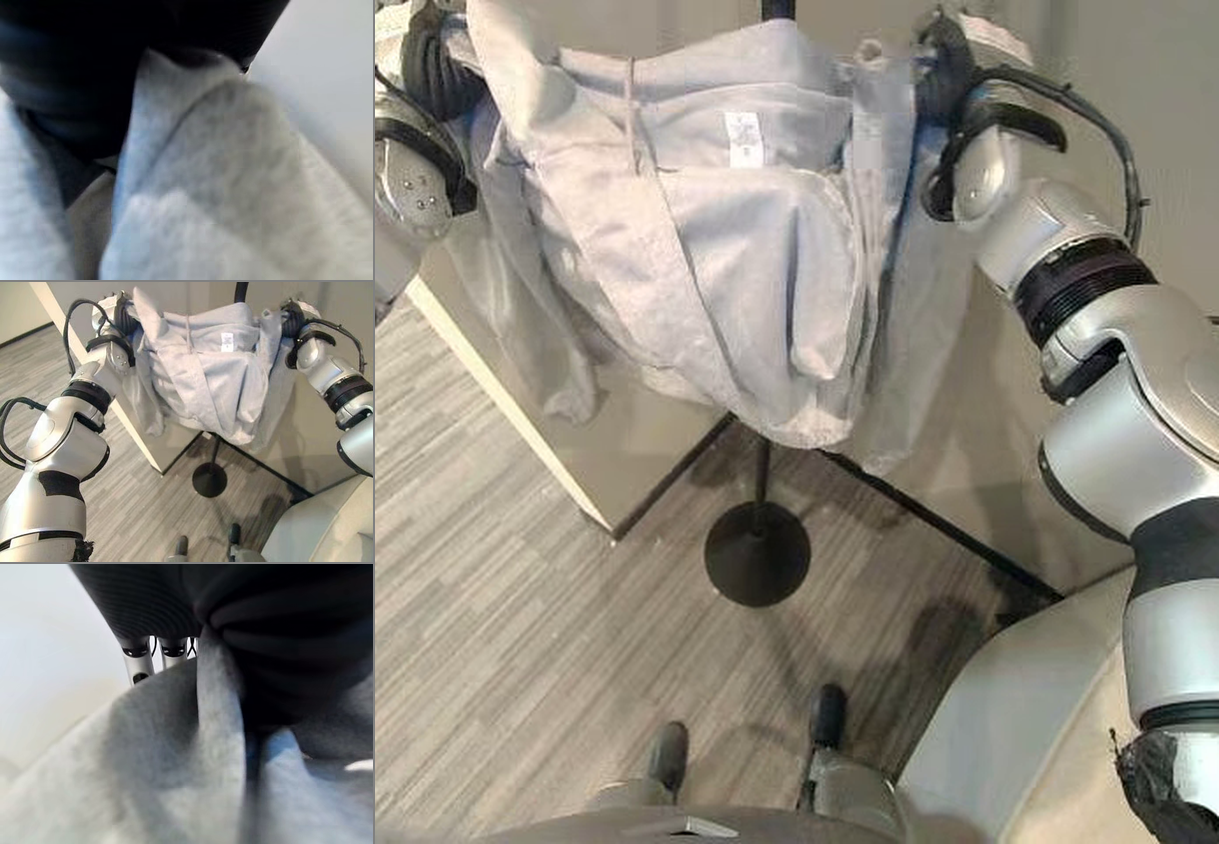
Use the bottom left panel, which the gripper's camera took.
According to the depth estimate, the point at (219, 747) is 0.066 m from the camera.
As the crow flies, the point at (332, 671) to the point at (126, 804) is 0.084 m.
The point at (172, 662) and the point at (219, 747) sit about 0.073 m from each other.
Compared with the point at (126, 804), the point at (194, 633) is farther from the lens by 0.028 m.
